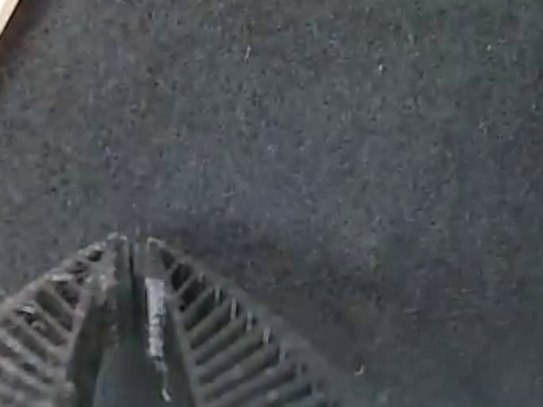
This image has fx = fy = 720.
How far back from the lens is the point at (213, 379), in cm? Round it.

About 10 cm

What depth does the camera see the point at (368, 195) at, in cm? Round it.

About 14 cm

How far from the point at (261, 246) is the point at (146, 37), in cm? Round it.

About 5 cm

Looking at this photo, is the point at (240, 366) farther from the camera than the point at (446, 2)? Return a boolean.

False

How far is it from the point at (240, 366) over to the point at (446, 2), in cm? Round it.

About 9 cm

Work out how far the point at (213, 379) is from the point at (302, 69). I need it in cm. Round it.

About 7 cm

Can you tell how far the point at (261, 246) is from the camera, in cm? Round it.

About 14 cm

